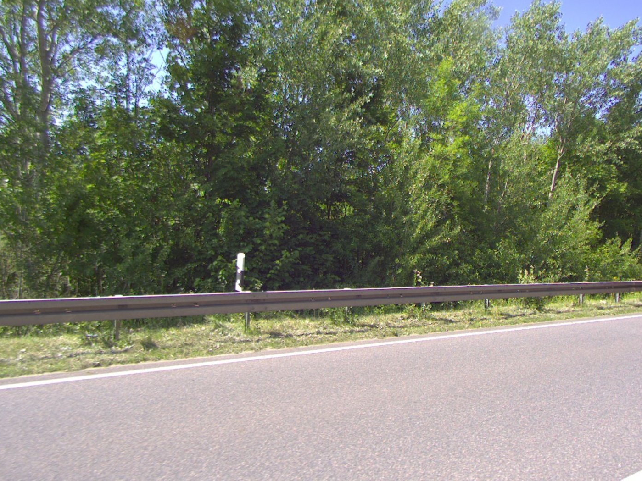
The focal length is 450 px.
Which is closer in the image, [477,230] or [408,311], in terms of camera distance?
[408,311]

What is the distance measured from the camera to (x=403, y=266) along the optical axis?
1155cm

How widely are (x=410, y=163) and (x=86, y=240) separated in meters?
8.31

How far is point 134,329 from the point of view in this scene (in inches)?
274

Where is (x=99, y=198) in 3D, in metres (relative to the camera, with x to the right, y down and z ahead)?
(-4.69, -0.86, 9.52)

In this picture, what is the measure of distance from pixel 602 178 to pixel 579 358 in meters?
17.5

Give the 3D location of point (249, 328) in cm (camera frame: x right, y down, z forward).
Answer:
(-116, 137, 725)

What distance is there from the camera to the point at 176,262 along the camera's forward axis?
10.8m

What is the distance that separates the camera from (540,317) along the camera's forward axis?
1016cm

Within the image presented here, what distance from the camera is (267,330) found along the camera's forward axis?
730 centimetres

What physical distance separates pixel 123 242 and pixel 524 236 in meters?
14.0

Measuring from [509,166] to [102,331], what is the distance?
583 inches

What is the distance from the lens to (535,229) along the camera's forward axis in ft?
54.5

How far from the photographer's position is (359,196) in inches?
510

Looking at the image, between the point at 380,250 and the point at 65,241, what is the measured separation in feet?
25.5

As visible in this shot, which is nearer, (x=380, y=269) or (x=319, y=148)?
(x=319, y=148)

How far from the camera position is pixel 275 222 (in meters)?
10.7

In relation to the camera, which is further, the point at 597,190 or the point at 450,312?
the point at 597,190

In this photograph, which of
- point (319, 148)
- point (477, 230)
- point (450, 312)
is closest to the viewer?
point (450, 312)

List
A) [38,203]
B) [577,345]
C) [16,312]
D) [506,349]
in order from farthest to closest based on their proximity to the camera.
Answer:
1. [38,203]
2. [577,345]
3. [506,349]
4. [16,312]

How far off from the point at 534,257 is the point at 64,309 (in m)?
15.4

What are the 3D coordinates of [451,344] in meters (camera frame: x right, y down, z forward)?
(2.05, 1.56, 7.09)

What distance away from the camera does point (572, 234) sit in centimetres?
1693
